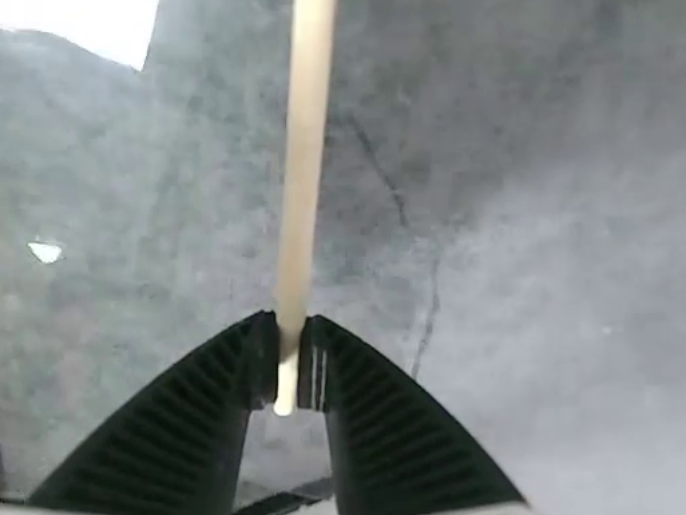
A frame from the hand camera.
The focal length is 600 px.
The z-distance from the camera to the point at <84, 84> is 0.105 m.
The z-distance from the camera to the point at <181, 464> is 0.089 m.
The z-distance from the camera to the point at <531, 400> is 0.186 m.
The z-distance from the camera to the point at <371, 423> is 0.100 m.
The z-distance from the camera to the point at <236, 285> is 0.144 m.
